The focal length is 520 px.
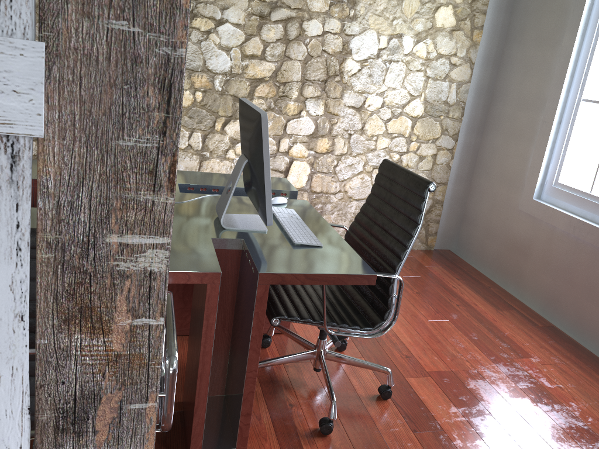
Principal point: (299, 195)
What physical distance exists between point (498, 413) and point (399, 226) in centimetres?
101

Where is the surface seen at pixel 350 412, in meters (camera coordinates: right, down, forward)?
(0.22, 0.92, 2.20)

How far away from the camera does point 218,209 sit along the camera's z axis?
6.88 feet

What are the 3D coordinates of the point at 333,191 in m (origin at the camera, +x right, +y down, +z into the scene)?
(0.26, -0.03, 3.99)

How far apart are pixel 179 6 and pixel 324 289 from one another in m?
1.40

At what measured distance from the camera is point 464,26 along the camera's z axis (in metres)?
3.88

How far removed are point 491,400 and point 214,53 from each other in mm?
2620

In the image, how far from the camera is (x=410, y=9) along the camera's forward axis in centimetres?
373

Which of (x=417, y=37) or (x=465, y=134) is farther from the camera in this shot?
(x=465, y=134)

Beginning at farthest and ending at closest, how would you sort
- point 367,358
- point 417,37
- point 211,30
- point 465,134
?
1. point 465,134
2. point 417,37
3. point 211,30
4. point 367,358

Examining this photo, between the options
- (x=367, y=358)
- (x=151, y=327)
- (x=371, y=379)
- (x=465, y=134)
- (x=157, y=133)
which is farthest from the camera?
(x=465, y=134)

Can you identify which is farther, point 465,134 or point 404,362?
point 465,134

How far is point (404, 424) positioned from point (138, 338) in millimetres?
1723

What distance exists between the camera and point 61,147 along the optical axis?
677mm

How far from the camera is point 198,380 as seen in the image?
173 centimetres

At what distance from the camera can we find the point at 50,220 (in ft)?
2.29

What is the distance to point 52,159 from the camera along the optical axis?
26.7 inches

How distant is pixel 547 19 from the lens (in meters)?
3.62

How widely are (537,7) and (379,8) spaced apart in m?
1.14

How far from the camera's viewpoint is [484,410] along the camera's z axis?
2.35 meters

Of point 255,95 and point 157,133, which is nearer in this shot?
point 157,133

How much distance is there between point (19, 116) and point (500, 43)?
13.2ft

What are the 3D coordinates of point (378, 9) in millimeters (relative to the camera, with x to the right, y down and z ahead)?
(562, -1318, 3669)
